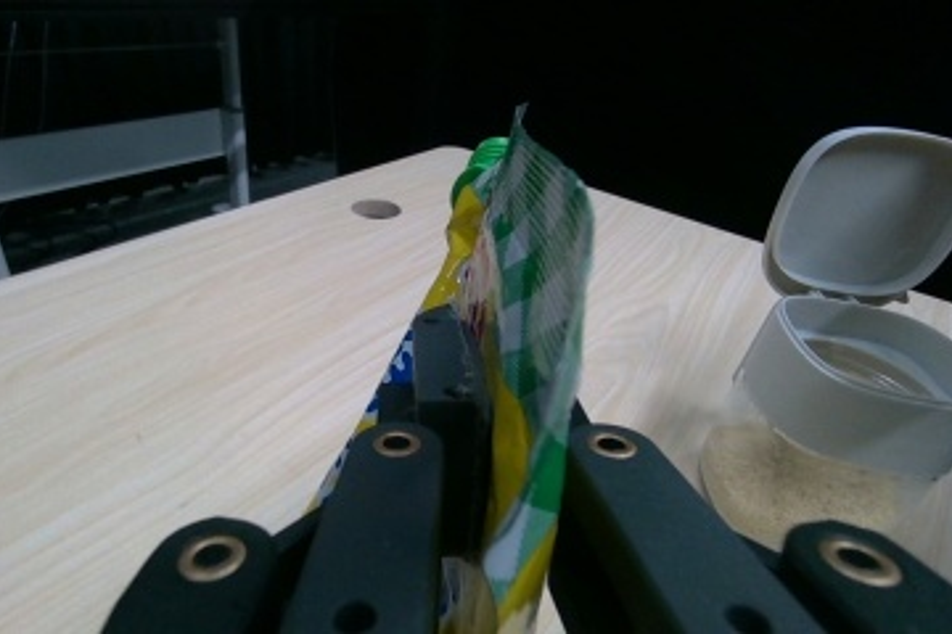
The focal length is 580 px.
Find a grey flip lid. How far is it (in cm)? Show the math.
Position in the image: (876, 215)
Edges: (863, 294), (883, 128)
Size in pixels = sqrt((883 - 863)**2 + (294 - 128)**2) = 167 px
Actual size ~ 8.0 cm
Distance = focal length * actual size / size in pixels = 580 * 8.0 / 167 = 27.8 cm
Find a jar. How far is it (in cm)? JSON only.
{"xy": [850, 397], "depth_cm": 21.8}
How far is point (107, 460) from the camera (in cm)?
28.1
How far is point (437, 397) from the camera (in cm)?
8.0
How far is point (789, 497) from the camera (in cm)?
25.5
